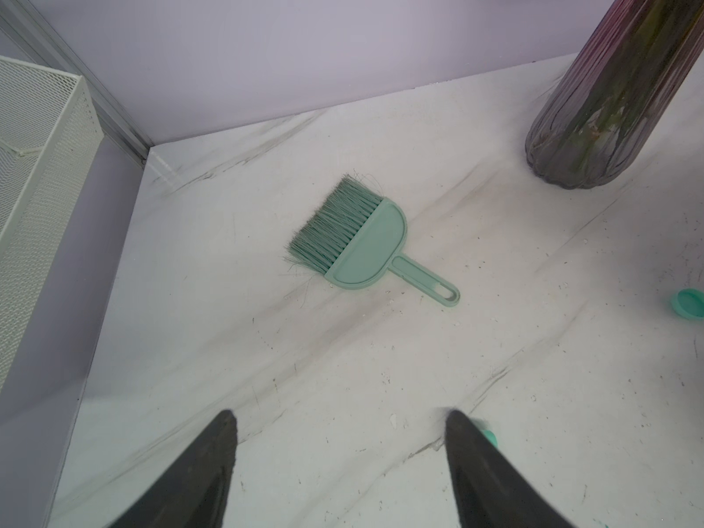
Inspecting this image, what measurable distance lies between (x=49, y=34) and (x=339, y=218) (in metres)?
0.43

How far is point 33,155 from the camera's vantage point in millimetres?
301

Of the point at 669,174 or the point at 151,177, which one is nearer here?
the point at 669,174

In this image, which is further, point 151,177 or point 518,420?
point 151,177

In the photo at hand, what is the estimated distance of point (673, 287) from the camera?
288 mm

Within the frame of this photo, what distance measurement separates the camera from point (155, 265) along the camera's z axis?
15.32 inches

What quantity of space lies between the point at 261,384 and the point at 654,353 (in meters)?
0.36

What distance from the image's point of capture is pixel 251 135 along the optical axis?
464 mm

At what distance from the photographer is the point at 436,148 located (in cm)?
39.7

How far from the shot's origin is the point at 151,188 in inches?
17.77

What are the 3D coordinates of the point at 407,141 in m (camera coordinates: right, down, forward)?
(0.076, -0.158, 0.409)

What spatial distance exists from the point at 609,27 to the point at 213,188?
457 millimetres

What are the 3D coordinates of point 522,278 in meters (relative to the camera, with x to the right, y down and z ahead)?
(0.175, 0.014, 0.311)

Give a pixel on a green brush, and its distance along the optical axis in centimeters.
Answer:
[368, 247], 34.5 centimeters

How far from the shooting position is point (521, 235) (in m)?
0.33

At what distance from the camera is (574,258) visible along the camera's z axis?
0.31m

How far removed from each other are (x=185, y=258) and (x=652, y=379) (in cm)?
50.3
